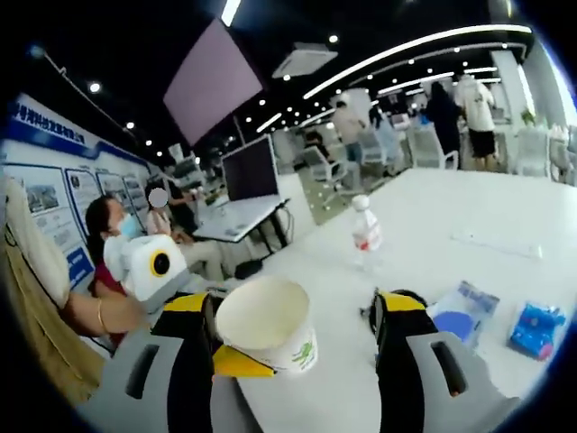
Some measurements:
Tell me which of the spot at (399, 233) and the spot at (146, 157) sits nearer to the lens.

The spot at (399, 233)

How much extra distance from the camera does the spot at (287, 69) have compared with the spot at (224, 94)? Round it.

207cm

What is the distance between the camera and the spot at (318, 202)? Round it.

302cm

When you look at this picture and think about how far things are from the camera, which would you say is nearer, the spot at (398, 153) or the spot at (343, 279)?

The spot at (343, 279)

